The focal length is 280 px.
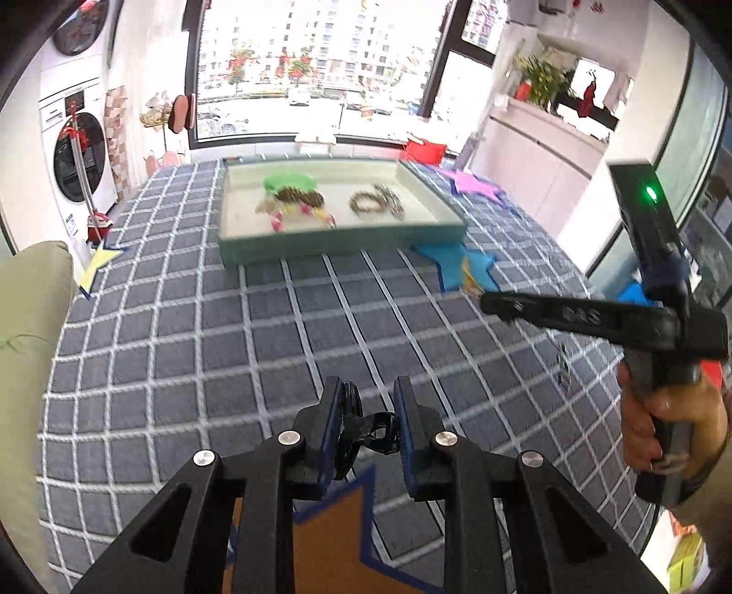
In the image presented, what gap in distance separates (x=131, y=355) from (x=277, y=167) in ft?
1.071

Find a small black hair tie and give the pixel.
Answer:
(373, 430)

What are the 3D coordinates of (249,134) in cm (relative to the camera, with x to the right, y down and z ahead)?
(-85.6, -127.7, 159.6)

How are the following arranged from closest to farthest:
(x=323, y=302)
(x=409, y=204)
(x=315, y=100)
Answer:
1. (x=323, y=302)
2. (x=409, y=204)
3. (x=315, y=100)

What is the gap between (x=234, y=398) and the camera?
0.171 metres

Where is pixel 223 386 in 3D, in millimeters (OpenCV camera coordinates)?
(-101, 52, 174)

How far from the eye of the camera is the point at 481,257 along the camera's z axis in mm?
346

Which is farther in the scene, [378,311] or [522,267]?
[522,267]

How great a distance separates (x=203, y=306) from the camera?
8.40 inches

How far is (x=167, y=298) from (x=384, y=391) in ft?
0.682

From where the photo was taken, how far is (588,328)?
107 millimetres

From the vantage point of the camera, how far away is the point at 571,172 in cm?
118.4

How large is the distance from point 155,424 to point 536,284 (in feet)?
1.430

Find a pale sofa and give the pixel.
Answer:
(28, 366)

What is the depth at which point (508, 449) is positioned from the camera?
18.1 centimetres

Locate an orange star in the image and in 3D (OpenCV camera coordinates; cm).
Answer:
[339, 535], at (-1.8, 13.1, 12.7)

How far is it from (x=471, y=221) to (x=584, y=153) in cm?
145.8

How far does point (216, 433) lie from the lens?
0.152 meters

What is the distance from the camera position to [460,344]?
0.241m

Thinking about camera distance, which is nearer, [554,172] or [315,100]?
[554,172]
